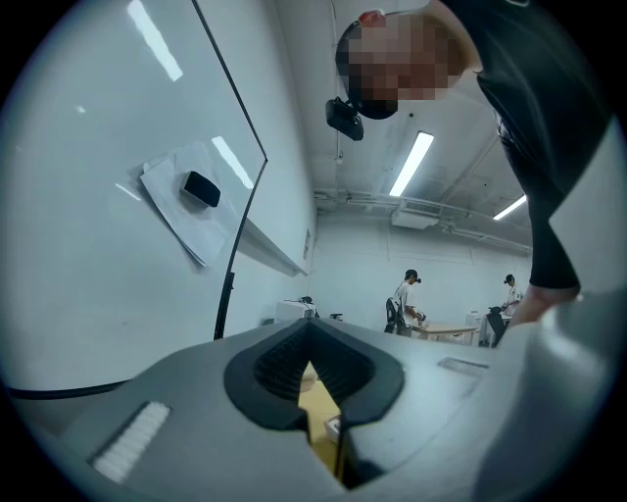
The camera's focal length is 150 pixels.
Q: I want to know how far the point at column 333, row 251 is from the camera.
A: The point at column 333, row 251 sits about 342.4 centimeters away.
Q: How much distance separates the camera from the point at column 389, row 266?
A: The depth is 317.3 centimeters.
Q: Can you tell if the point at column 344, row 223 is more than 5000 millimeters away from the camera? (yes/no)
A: no
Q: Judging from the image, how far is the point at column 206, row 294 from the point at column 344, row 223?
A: That's roughly 350.5 centimeters.
